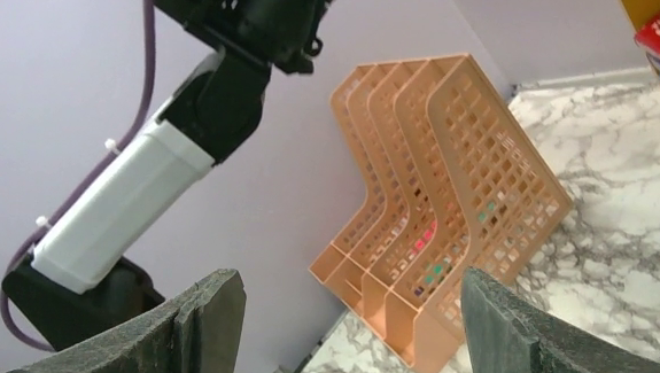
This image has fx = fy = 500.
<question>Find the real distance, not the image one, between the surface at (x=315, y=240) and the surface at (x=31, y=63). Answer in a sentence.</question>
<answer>I get 49.9 centimeters.</answer>
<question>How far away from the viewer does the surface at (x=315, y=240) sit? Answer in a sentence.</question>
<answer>The camera is 90.7 centimeters from the surface at (x=315, y=240).</answer>
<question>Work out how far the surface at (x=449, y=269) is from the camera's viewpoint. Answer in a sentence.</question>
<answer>That's 71.1 centimeters.</answer>
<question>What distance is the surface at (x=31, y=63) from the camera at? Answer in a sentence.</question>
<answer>That's 71.3 centimeters.</answer>
